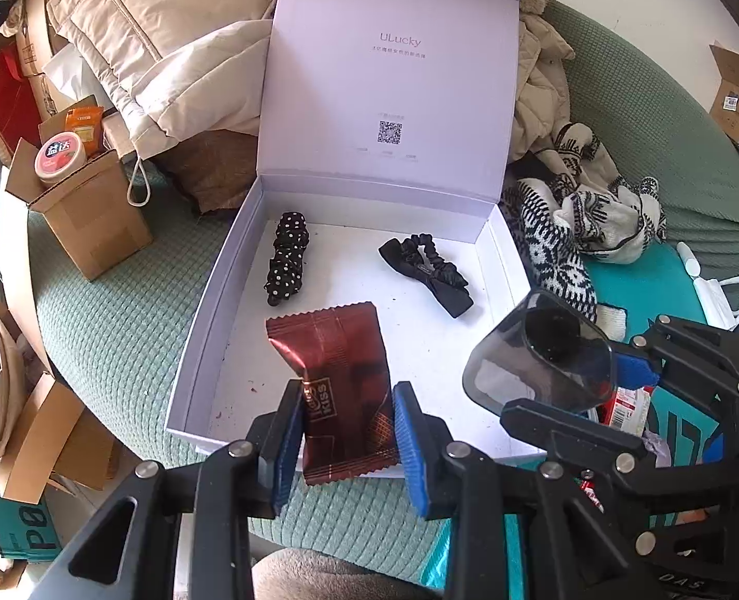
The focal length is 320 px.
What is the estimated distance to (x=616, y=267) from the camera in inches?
14.00

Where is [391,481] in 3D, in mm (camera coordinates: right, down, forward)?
(16, 120, 186)

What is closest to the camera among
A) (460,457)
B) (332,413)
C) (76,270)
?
(460,457)

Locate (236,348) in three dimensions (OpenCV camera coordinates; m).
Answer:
(-0.098, 0.036, 0.220)

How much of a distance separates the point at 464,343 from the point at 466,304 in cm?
3.3

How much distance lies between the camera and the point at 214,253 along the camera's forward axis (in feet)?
0.88

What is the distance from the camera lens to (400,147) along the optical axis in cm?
25.4

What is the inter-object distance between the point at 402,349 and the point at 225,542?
0.20 meters

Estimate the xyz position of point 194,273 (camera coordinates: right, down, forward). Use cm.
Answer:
(-15.5, -2.4, 25.3)

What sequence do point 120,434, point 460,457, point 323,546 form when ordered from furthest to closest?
point 120,434
point 323,546
point 460,457

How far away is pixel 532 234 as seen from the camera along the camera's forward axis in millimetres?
274

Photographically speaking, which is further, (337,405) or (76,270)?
(76,270)

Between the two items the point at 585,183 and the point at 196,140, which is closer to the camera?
the point at 196,140

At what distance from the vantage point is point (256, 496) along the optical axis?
64 millimetres

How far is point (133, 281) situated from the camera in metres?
0.24

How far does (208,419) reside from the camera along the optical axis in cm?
18.4

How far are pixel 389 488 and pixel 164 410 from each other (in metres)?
0.17

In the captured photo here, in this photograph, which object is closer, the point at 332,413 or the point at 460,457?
the point at 460,457

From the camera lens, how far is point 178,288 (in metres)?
0.24

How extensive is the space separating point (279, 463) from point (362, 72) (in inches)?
11.02

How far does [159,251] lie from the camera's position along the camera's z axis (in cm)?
26.0

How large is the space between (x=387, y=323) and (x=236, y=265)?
12.7 cm

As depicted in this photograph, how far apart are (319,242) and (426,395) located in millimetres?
167
